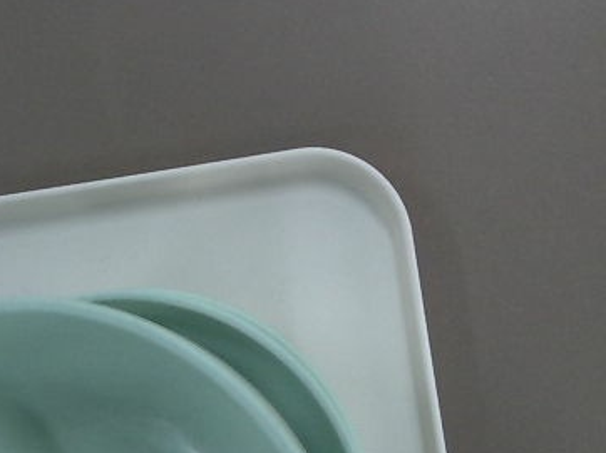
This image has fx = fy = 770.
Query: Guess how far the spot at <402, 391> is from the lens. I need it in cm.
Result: roughly 27.1 cm
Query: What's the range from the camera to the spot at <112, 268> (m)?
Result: roughly 0.282 m
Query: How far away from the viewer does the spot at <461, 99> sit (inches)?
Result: roughly 10.9 in
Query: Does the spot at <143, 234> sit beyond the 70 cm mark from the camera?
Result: nope
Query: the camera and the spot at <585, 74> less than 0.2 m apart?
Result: nope
